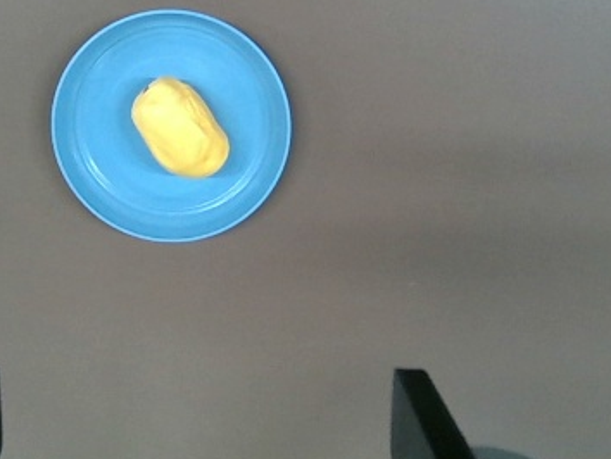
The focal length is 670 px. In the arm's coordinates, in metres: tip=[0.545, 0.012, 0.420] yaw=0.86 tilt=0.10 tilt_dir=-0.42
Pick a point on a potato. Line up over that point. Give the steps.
Potato: at (180, 126)
Where the gripper would land: (214, 108)
Error right in the image ~ -0.027 m
Error up in the image ~ -0.007 m
Image right, in the arm's axes = (cos(yaw), sin(yaw)) = (cos(0.86), sin(0.86)) = (0.652, 0.758)
Image up, in the arm's axes = (-sin(yaw), cos(yaw)) = (-0.758, 0.652)
Move = error right * image right + error up * image up = -0.027 * (0.652, 0.758) + (-0.007) * (-0.758, 0.652) = (-0.012, -0.025) m
Goal = tip + move = (0.545, 0.012) + (-0.012, -0.025) = (0.533, -0.013) m
Length of the move = sqrt((-0.012)**2 + (-0.025)**2) = 0.028 m
Lined up before the move (within 0.02 m)? 0.028 >= 0.02, so no
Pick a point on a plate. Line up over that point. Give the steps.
Plate: at (83, 157)
Where the gripper would land: (214, 108)
Error right in the image ~ -0.113 m
Error up in the image ~ -0.040 m
Image right, in the arm's axes = (cos(yaw), sin(yaw)) = (cos(0.86), sin(0.86)) = (0.652, 0.758)
Image up, in the arm's axes = (-sin(yaw), cos(yaw)) = (-0.758, 0.652)
Move = error right * image right + error up * image up = -0.113 * (0.652, 0.758) + (-0.040) * (-0.758, 0.652) = (-0.043, -0.112) m
Goal = tip + move = (0.545, 0.012) + (-0.043, -0.112) = (0.502, -0.100) m
Length of the move = sqrt((-0.043)**2 + (-0.112)**2) = 0.120 m
Lined up before the move (within 0.02 m)? 0.120 >= 0.02, so no
